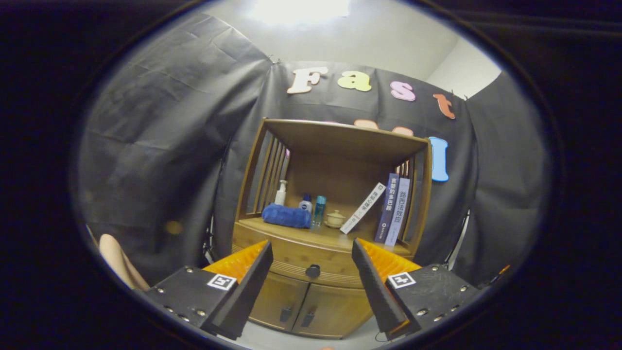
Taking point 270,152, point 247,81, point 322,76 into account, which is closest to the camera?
point 270,152

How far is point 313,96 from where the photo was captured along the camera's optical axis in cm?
97.2

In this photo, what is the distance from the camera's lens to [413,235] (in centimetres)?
37.2

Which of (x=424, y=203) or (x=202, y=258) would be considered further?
(x=202, y=258)

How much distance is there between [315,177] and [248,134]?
50.0 cm

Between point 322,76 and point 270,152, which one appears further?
point 322,76

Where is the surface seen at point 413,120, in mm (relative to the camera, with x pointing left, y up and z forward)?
(-662, 471, 858)

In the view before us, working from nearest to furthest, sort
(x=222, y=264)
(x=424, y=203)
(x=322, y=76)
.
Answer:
(x=222, y=264)
(x=424, y=203)
(x=322, y=76)

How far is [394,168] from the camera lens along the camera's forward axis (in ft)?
2.389

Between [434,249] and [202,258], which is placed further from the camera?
[434,249]

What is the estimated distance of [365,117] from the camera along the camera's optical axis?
0.889 meters

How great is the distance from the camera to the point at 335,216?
62.9 centimetres

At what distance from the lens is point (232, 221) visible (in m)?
0.742

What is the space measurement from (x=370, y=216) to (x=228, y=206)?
28.49 inches

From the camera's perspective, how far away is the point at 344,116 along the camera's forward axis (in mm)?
903

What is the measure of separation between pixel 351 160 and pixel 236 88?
887mm

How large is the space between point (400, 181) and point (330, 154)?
1.271 ft

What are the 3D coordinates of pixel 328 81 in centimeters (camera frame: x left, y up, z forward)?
(-10.3, 88.6, 100.6)

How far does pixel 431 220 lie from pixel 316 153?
0.775 meters

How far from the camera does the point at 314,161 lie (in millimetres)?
795

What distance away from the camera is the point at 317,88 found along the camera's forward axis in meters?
0.994

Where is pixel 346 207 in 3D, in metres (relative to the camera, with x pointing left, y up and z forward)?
(-0.144, -0.143, 0.730)

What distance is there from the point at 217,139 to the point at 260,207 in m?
0.501
